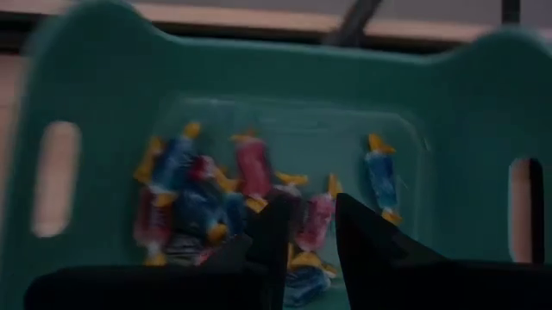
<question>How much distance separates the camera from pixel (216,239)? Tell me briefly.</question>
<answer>About 6.2 in from the camera.</answer>
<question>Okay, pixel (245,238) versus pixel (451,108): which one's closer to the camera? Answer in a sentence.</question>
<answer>Pixel (245,238) is nearer.</answer>
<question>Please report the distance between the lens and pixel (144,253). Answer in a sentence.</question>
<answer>I'd say 6.1 in.</answer>
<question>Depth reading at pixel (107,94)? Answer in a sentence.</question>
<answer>Pixel (107,94) sits about 5.2 in away.</answer>
